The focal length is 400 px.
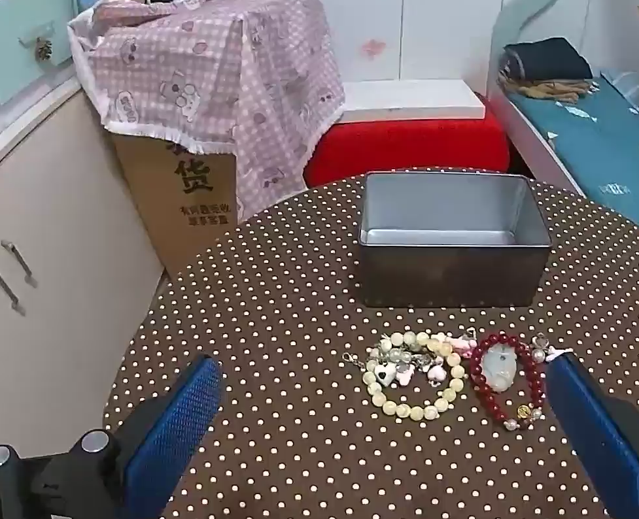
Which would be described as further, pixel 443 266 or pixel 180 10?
pixel 180 10

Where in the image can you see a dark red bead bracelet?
(507,382)

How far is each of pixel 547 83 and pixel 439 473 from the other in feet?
4.744

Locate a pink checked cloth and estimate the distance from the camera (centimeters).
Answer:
(210, 82), 80.3 centimeters

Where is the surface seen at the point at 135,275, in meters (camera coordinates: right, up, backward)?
(-0.563, -0.051, -1.141)

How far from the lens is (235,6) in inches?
33.28

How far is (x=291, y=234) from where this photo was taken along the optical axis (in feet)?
1.322

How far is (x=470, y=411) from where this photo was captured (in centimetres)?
24.9

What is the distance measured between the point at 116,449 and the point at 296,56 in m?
1.178

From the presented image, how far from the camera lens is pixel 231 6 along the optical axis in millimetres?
867

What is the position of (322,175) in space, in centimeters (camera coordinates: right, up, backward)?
(0.8, 30.2, -144.8)

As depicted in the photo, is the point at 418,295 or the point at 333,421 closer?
the point at 333,421

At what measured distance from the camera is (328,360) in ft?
0.969

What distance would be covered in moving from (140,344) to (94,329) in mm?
748

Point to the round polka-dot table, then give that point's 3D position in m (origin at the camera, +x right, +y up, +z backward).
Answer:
[321,493], at (-0.004, -0.146, -0.224)

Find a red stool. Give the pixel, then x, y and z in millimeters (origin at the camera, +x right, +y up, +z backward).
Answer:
(409, 150), at (312, 384, -1368)

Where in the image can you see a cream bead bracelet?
[416,376]

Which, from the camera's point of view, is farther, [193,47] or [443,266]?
[193,47]

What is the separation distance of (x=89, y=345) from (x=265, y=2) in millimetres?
954

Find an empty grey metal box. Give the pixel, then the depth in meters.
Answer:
(452,248), 0.270 meters

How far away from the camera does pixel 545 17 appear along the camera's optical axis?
1.242m

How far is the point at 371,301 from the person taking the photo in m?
0.320

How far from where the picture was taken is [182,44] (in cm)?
76.5
